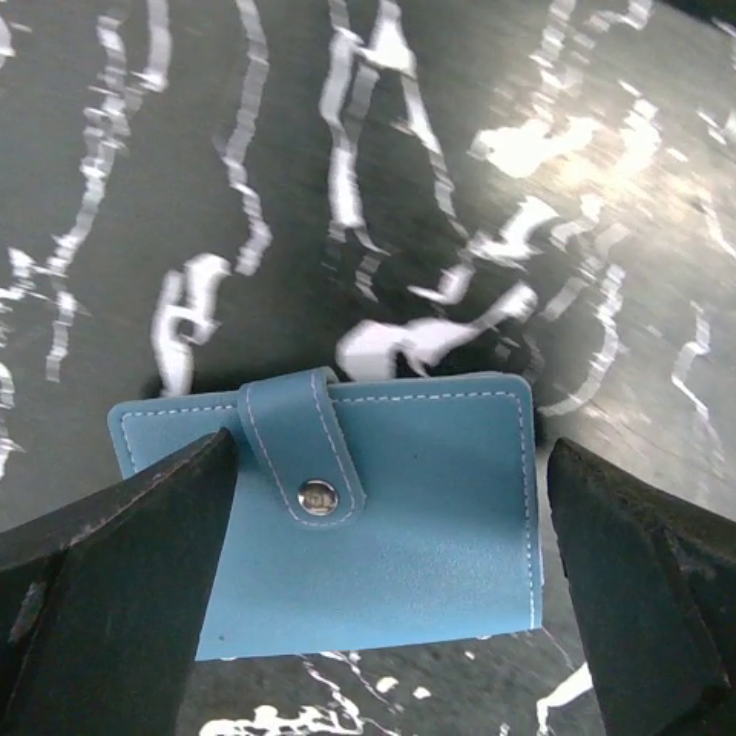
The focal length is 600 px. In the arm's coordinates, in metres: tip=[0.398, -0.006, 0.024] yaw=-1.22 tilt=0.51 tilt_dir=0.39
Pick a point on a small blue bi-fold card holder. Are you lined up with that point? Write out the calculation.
Small blue bi-fold card holder: at (416, 551)
Spot straight below the gripper: (389, 448)
Error right in the picture: about 0.007 m
Error up in the picture: about -0.025 m
Picture right, in the arm's axes = (cos(yaw), sin(yaw)) = (cos(-1.22), sin(-1.22)) = (0.344, -0.939)
Picture up, in the arm's axes = (-sin(yaw), cos(yaw)) = (0.939, 0.344)
Move = error right * picture right + error up * picture up = 0.007 * (0.344, -0.939) + (-0.025) * (0.939, 0.344) = (-0.021, -0.015) m
Goal = tip + move = (0.398, -0.006) + (-0.021, -0.015) = (0.377, -0.021) m
Length of the move = sqrt((-0.021)^2 + (-0.015)^2) = 0.026 m
Lined up (within 0.02 m)? 0.026 >= 0.02, so no
